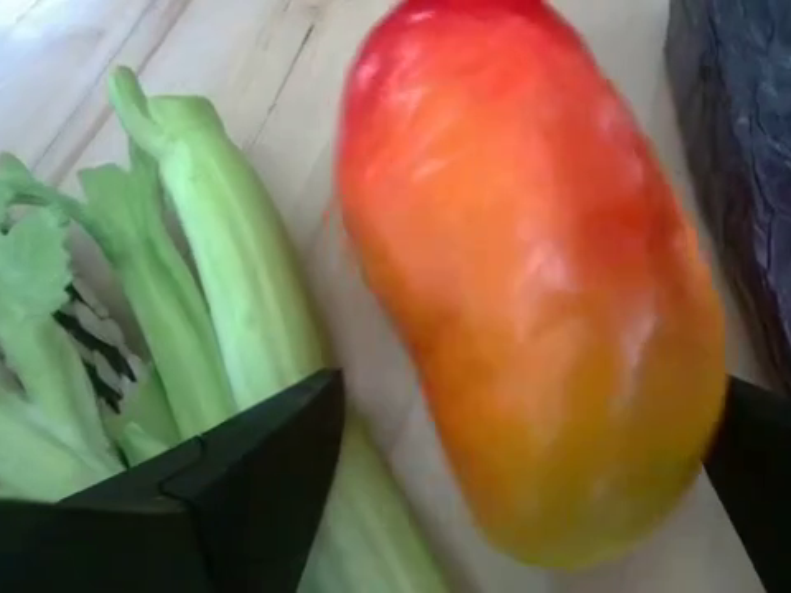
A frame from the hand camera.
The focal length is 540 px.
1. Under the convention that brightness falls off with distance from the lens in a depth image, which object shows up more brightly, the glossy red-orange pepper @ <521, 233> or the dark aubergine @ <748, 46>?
the glossy red-orange pepper
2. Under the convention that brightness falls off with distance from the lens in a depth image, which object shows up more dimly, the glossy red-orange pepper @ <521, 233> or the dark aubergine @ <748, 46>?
the dark aubergine
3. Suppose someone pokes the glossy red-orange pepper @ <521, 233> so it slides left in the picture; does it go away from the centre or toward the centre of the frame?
toward the centre
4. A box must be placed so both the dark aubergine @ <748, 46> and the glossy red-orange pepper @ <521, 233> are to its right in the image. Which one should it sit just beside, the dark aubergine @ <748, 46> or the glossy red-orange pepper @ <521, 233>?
the glossy red-orange pepper
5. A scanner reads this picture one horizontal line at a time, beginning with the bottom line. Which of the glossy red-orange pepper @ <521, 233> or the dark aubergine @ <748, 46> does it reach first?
the glossy red-orange pepper
